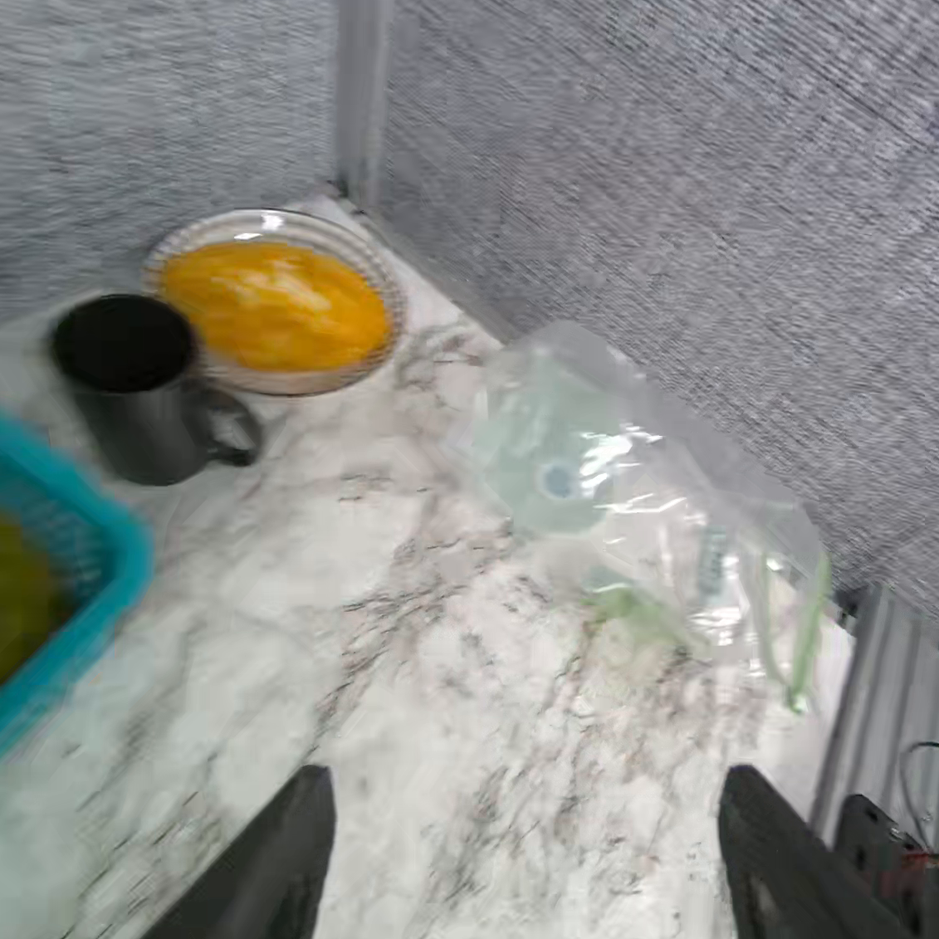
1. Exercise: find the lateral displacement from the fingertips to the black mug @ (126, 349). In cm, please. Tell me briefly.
About 25.1 cm left.
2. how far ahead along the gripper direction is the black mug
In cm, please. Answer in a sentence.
It's 29.0 cm.
